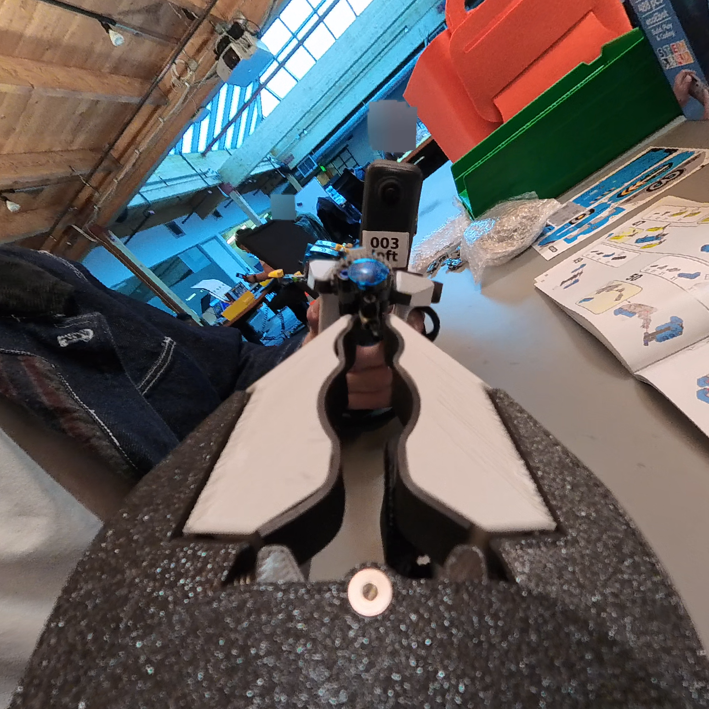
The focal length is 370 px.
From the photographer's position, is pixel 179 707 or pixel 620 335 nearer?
pixel 179 707

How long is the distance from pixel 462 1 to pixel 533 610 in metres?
0.81

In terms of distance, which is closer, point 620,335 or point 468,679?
point 468,679

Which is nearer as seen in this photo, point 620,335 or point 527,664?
point 527,664

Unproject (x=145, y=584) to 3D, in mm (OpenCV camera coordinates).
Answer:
(-31, 35, 58)

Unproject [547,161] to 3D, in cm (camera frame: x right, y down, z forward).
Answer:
(25.6, -25.3, 47.5)

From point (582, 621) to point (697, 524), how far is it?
146mm

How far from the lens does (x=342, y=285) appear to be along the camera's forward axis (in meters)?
0.16

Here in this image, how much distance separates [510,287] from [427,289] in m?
0.23

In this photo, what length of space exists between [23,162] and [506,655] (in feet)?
19.51

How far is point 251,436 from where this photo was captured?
0.271 ft

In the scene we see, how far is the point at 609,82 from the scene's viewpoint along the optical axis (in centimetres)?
42.1

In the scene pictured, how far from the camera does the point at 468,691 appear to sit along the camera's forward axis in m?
0.04

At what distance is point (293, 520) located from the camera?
0.07m

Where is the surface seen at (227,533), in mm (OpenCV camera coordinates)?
(-21, 31, 64)

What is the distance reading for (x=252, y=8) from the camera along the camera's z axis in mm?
4336

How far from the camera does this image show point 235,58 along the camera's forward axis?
4.15 meters

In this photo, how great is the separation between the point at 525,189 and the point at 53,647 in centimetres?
58.5

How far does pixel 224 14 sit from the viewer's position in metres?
4.28

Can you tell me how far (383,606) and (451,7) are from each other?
2.670 feet

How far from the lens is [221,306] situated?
429.5 centimetres
